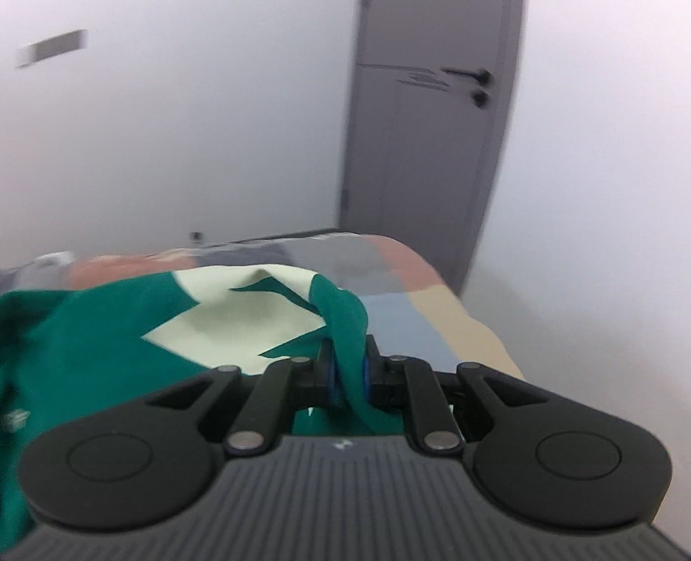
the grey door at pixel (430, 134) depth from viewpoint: 1.15 meters
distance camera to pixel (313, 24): 1.30 meters
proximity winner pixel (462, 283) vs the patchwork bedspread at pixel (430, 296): the patchwork bedspread at pixel (430, 296)
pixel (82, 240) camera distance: 1.33 meters
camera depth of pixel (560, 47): 0.59 meters
